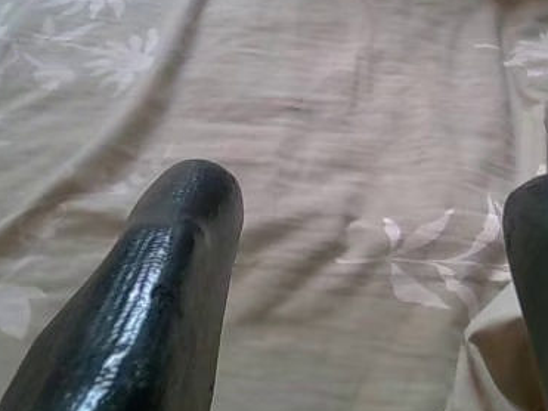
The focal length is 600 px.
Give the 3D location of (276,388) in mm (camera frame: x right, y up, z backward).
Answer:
(2, -104, -348)

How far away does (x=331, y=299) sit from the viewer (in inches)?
14.70

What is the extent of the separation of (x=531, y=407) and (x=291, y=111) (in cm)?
25.8

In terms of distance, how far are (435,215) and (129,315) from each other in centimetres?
36.3

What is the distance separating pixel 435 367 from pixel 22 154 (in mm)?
305

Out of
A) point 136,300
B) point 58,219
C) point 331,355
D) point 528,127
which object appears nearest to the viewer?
point 136,300

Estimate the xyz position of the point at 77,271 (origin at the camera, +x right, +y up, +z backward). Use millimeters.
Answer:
(-120, -40, -380)

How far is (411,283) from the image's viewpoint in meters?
0.38

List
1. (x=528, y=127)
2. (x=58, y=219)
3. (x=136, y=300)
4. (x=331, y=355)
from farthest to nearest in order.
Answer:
(x=528, y=127) > (x=58, y=219) > (x=331, y=355) > (x=136, y=300)

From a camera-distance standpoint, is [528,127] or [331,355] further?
[528,127]

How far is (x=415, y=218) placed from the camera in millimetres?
402

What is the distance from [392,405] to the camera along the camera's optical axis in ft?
1.13

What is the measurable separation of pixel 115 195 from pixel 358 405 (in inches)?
8.07

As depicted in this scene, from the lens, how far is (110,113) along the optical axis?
440mm

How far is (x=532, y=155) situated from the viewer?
436mm

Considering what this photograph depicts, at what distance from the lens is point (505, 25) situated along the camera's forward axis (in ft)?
1.67

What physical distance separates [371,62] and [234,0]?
5.19 inches

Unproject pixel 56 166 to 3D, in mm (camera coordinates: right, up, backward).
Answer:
(-146, 27, -416)

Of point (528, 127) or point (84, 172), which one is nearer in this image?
point (84, 172)

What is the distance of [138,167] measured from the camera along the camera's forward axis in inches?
16.50

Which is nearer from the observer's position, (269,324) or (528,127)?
(269,324)

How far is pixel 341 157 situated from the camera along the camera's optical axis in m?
0.43

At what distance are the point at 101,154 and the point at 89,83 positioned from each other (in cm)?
6.7
